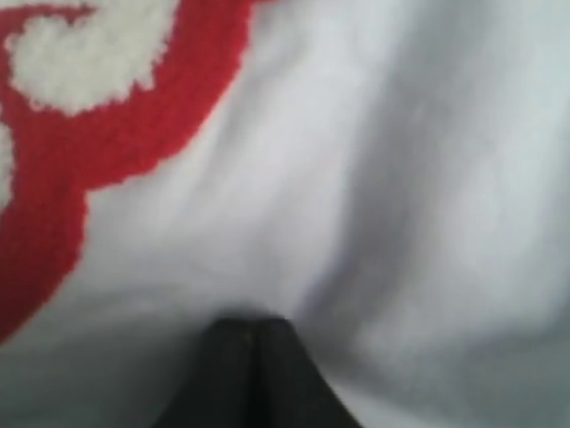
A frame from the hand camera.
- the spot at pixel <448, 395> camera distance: 0.122 meters
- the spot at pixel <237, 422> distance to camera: 0.086 meters
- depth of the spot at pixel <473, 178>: 0.111 meters
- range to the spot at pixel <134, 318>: 0.114 meters
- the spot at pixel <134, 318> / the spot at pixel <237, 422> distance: 0.035 meters
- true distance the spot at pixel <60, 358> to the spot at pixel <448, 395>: 0.069 meters
